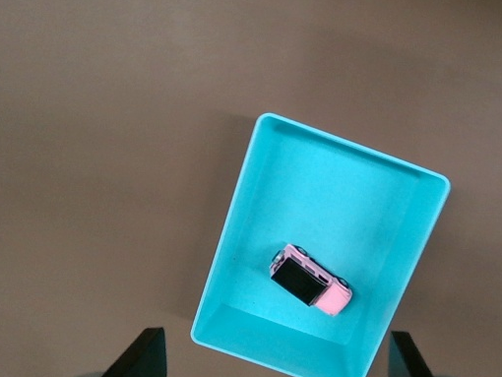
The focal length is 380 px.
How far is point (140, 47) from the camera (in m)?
0.519
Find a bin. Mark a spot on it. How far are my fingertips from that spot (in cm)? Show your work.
Where the fingertips would meet: at (280, 339), depth ≈ 16.4 cm
Bin: at (245, 227), depth ≈ 55.7 cm
Forward = object depth - fingertip depth = 55.7 - 16.4 = 39.3 cm
Right of the fingertips ≈ -7.7 cm
Down from the fingertips ≈ -2.0 cm
Distance = √(forward² + right² + down²) = √(39.3² + (-7.7)² + (-2.0)²) = 40.1 cm
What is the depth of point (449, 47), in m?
0.497
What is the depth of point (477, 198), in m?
0.531
